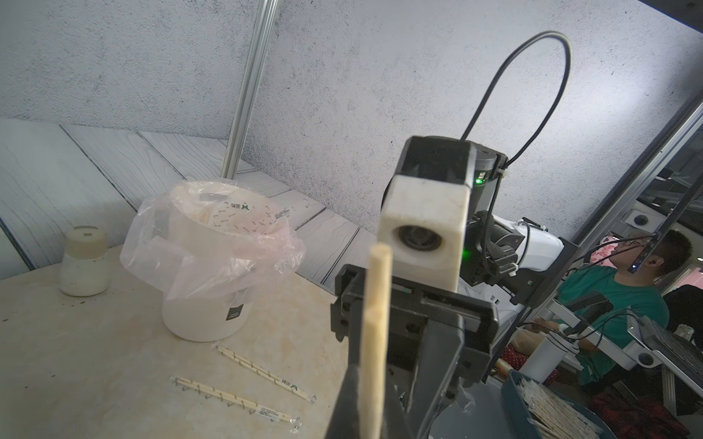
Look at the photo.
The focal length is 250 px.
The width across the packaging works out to 8.2 in.
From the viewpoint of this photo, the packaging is 14.6 in away.
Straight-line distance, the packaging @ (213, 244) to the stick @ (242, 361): 9.3 in.
